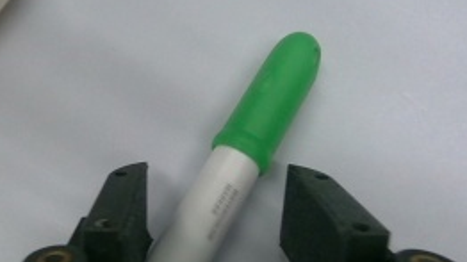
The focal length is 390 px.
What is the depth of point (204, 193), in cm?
10.5
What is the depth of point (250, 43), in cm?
13.3
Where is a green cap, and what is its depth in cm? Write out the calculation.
Position in the image: (264, 104)
Opposite edges: (250, 84), (297, 110)
Span in pixels = √((297 − 250)² + (110 − 84)²) = 54 px
True span ≈ 1.6 cm
Distance = focal length × true span ÷ span in pixels = 390 × 1.6 ÷ 54 = 11.6 cm
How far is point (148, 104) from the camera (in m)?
0.12
